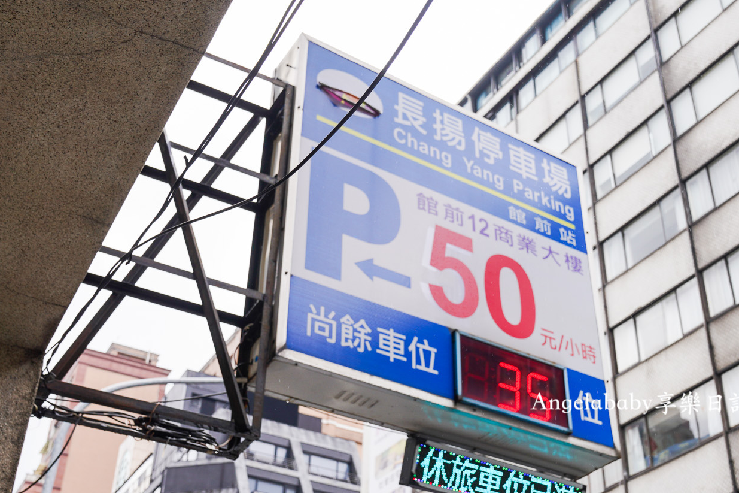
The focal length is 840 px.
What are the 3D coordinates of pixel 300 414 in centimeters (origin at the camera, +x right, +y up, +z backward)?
(-635, -1552, -7812)

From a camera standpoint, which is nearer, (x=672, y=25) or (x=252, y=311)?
(x=252, y=311)

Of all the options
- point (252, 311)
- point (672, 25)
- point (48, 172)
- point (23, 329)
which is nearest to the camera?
point (48, 172)

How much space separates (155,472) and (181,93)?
6720 centimetres

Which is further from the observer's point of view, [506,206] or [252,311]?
[506,206]

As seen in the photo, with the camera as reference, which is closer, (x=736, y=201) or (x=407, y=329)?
(x=407, y=329)

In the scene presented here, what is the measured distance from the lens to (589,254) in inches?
469

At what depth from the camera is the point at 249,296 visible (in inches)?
327

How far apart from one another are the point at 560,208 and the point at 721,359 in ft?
44.0

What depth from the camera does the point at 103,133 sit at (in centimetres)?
408

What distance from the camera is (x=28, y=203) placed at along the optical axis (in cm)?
447

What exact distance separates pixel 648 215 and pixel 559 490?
64.8ft

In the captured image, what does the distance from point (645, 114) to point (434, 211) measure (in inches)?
840

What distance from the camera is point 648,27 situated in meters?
30.8

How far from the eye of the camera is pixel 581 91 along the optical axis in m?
33.5

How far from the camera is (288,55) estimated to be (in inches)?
426

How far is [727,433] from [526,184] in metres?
13.5

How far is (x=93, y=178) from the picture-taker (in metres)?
4.33

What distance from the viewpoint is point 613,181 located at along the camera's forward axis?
3002 cm

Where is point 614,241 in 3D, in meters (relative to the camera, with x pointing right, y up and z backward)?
(8.58, 0.17, -28.95)

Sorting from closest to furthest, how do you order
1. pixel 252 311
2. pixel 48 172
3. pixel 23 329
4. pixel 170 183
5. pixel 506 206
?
pixel 48 172, pixel 23 329, pixel 170 183, pixel 252 311, pixel 506 206

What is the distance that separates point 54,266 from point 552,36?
3571 cm

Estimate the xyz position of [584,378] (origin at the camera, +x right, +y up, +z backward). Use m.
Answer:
(2.73, -1.67, -10.44)
